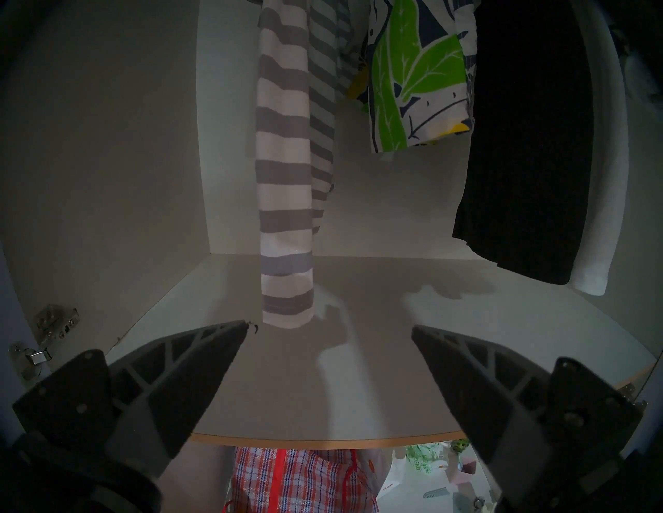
What is the distance between the camera and the spot at (439,429)? No need to be exact.
approx. 24cm
From this vantage point, how far off is the spot at (445,433)? No need to be exact.
approx. 24cm
So how far is the spot at (220,127) from the spot at (479,416)? No need to be exact.
approx. 69cm
So how far away from us is the spot at (220,127) in this picture? No need to be exact.
approx. 57cm
How far is the spot at (301,366) from me, looking through this camera? No need to be exact.
approx. 33cm
Which would the camera see as farther away: the spot at (479,416) or the spot at (501,304)?
the spot at (501,304)
